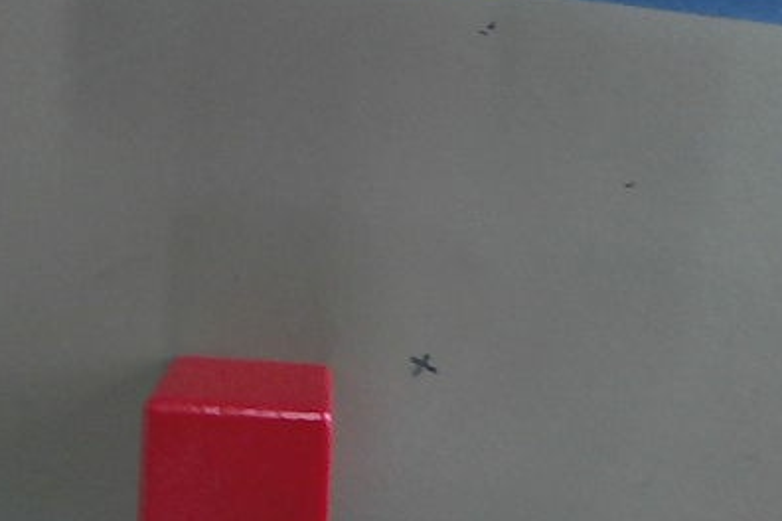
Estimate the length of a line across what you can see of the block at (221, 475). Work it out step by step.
True size ≈ 4.9 cm
Edge pixels: (144, 471), (329, 481)
Size in pixels = √((329 - 144)² + (481 - 471)²) = 185 px
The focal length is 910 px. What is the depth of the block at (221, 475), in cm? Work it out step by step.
Distance from the camera = focal length × true size / size in pixels = 910 × 4.9 / 185 = 24.1 cm
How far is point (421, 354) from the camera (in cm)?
28.7
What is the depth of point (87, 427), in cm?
29.0
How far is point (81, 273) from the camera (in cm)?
28.9
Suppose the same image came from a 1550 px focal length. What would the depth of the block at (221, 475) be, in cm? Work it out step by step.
Distance from the camera = focal length × true size / size in pixels = 1550 × 4.9 / 185 = 41.1 cm
